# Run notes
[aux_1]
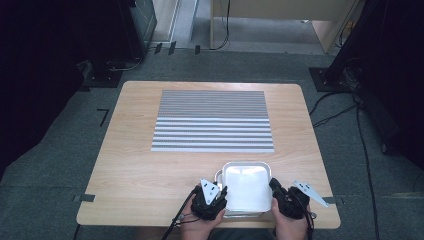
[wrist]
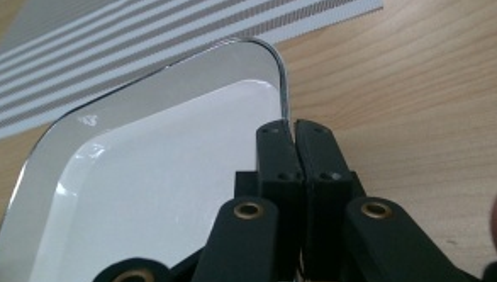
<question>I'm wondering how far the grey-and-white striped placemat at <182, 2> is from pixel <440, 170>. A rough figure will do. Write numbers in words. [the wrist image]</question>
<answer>Twenty-six centimetres.</answer>
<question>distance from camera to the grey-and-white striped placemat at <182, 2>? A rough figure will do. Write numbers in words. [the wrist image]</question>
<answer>Thirty-two centimetres.</answer>
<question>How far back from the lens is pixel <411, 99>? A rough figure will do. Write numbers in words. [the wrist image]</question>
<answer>Seventeen centimetres.</answer>
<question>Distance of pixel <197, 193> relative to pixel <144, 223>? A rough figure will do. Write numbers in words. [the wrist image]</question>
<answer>Three centimetres.</answer>
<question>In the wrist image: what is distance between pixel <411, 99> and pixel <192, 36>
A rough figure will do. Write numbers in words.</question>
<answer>Seventeen centimetres.</answer>
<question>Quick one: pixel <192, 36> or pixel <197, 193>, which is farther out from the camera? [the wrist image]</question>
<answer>Pixel <192, 36>.</answer>
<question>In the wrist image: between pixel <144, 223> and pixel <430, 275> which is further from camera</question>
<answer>Pixel <144, 223>.</answer>
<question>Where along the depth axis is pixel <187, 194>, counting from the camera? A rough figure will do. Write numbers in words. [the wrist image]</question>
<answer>Nineteen centimetres.</answer>
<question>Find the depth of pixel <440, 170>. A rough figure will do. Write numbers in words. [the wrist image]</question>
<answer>Fifteen centimetres.</answer>
